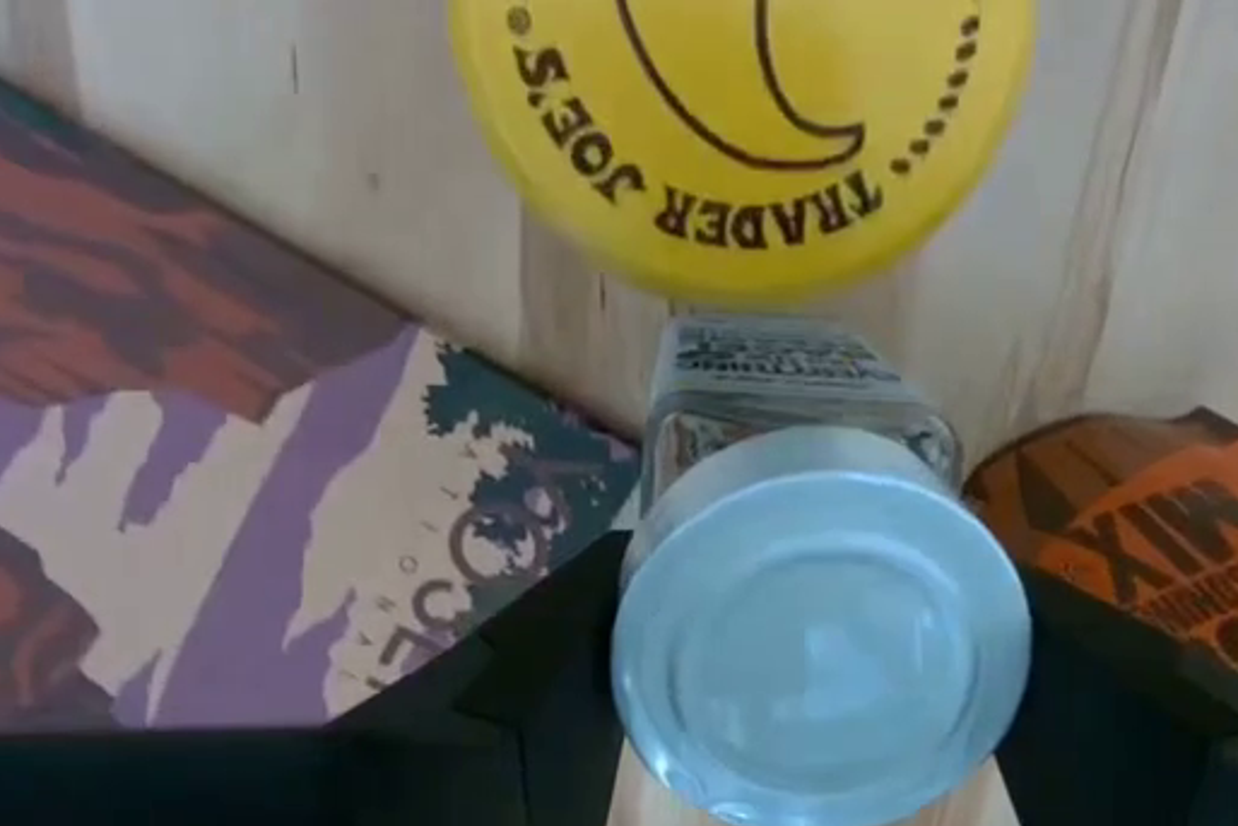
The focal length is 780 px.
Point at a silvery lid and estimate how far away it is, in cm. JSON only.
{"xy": [820, 661], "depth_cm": 7.9}
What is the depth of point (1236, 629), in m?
0.125
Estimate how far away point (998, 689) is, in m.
0.082
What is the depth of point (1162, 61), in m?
0.164
